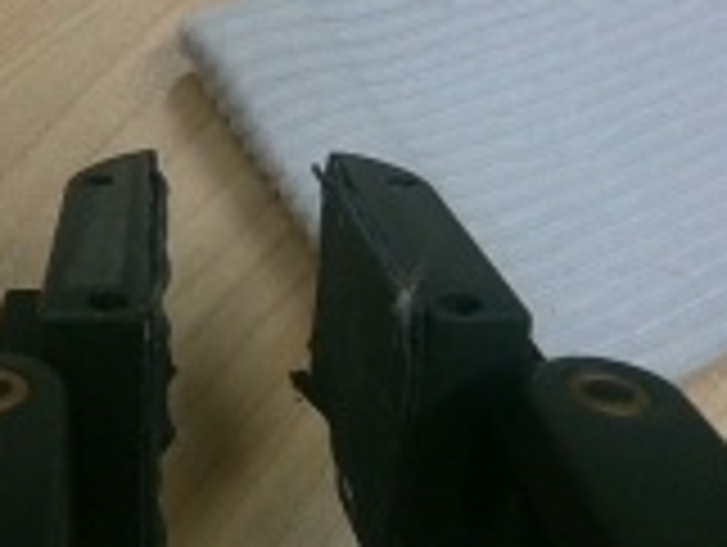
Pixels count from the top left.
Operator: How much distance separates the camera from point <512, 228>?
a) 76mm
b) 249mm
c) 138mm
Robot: c)
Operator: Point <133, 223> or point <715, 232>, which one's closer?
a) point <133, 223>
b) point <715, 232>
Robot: a)
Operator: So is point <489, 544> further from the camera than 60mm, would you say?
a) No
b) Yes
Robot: b)
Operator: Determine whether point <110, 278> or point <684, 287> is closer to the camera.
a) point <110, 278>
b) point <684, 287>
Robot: a)
